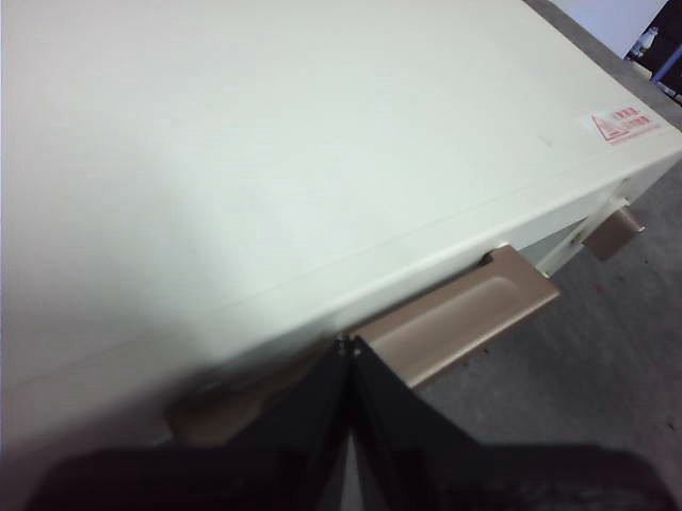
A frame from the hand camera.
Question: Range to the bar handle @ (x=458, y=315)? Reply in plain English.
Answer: The estimated depth of the bar handle @ (x=458, y=315) from the camera is 6.3 in.

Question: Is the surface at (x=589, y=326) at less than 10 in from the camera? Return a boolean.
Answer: false

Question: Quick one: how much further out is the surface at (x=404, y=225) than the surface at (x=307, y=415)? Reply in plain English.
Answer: How much farther the surface at (x=404, y=225) is than the surface at (x=307, y=415) from the camera: 3.0 in.

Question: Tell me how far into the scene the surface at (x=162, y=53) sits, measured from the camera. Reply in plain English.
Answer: Looking through the camera, the surface at (x=162, y=53) is about 7.5 in away.

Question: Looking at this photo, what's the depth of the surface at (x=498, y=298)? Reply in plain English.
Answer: The camera is separated from the surface at (x=498, y=298) by 6.6 in.

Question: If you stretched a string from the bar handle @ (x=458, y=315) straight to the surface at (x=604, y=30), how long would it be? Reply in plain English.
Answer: Taking depth into account, the bar handle @ (x=458, y=315) and the surface at (x=604, y=30) are 53.5 in apart.

